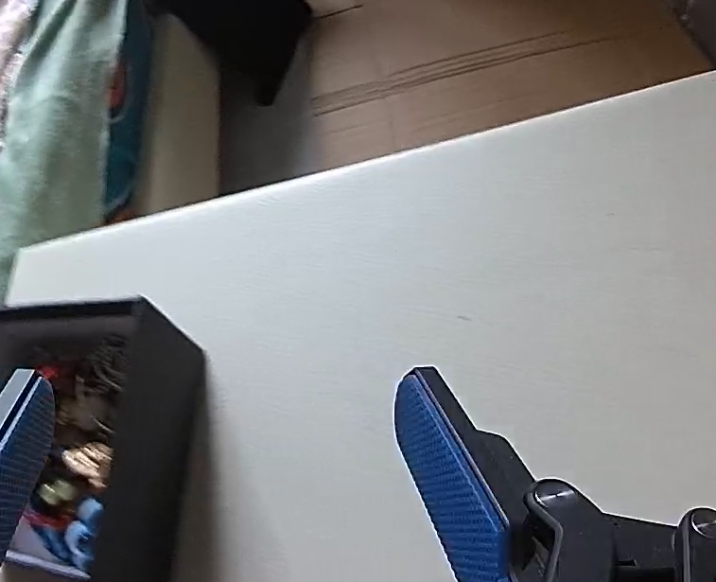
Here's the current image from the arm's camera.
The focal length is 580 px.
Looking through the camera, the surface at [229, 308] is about 10.9 inches away.
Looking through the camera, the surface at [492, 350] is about 9.2 inches away.
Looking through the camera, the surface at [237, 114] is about 39.5 inches away.
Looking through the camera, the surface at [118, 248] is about 12.2 inches away.
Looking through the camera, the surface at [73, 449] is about 9.1 inches away.
